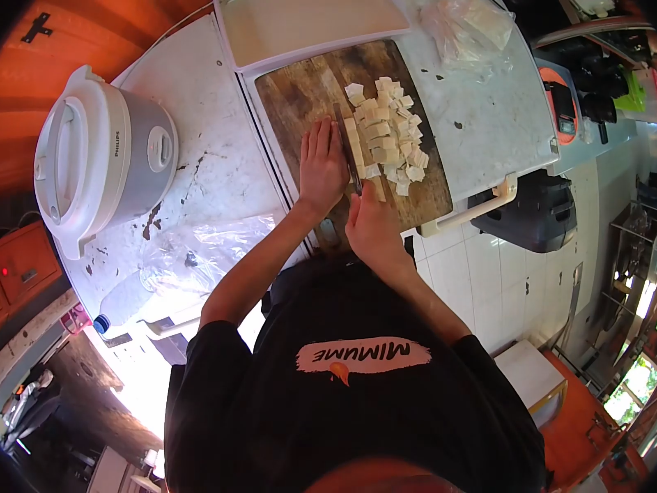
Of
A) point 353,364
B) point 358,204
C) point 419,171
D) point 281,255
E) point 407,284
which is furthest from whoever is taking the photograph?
point 419,171

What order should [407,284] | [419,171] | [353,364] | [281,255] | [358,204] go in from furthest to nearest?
[419,171] > [281,255] > [358,204] > [407,284] > [353,364]

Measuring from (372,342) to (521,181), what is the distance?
104.8 cm

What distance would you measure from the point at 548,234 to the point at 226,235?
1192 mm

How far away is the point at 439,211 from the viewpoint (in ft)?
1.61

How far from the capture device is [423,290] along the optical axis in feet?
1.07

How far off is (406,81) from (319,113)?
18.8 centimetres

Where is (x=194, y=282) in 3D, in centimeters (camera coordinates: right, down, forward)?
(-30.5, 8.1, 51.6)

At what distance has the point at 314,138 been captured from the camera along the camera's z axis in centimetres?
39.3

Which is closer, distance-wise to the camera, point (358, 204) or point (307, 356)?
point (307, 356)

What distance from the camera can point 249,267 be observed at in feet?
1.21

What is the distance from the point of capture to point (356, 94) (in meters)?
0.41

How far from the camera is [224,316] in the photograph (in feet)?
1.12

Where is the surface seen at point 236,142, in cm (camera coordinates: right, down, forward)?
(-18.3, -20.6, 44.8)

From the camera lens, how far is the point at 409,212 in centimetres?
49.1

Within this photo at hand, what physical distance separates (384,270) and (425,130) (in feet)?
1.01

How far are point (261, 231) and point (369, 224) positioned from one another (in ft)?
0.83

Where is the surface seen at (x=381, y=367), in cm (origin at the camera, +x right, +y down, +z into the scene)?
(5.2, 12.0, 22.7)

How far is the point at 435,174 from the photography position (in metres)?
0.47

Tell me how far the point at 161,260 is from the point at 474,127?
2.542 ft

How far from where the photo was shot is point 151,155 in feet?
1.05

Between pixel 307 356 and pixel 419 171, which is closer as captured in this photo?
pixel 307 356

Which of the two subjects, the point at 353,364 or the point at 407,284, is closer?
the point at 353,364
